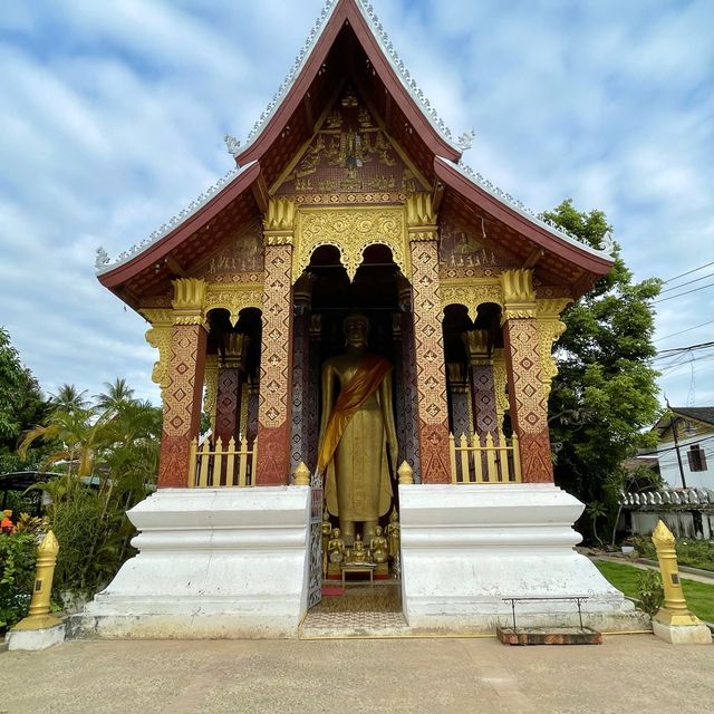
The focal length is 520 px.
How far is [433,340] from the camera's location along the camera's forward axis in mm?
6191

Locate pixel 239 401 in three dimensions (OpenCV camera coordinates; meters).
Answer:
(-2.01, 0.75, 8.81)

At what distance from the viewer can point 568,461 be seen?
14.6m

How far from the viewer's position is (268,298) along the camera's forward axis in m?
6.38

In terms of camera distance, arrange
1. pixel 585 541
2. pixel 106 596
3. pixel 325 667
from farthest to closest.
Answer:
pixel 585 541 > pixel 106 596 > pixel 325 667

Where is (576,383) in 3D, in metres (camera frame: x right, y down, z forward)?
(5.97, 0.71, 14.05)

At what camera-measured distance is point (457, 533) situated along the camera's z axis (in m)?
5.44

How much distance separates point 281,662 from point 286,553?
1.34 metres

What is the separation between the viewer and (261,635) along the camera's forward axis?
193 inches

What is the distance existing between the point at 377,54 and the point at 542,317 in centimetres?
379

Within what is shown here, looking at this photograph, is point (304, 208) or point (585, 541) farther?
point (585, 541)

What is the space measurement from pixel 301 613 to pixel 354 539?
259 centimetres

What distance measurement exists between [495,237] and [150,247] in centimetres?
415

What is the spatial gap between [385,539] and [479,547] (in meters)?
2.40

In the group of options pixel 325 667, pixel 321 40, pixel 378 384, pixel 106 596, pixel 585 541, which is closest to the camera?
pixel 325 667

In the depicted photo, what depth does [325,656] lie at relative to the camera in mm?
4281

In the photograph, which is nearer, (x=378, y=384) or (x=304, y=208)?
(x=304, y=208)

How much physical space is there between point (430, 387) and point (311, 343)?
3.50 metres

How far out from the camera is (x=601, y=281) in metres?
14.6

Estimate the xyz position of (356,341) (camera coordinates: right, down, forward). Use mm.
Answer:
(-9, -249, 8531)

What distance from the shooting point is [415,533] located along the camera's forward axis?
5473mm

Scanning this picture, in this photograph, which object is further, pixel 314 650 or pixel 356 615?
pixel 356 615

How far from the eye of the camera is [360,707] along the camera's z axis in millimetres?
3242
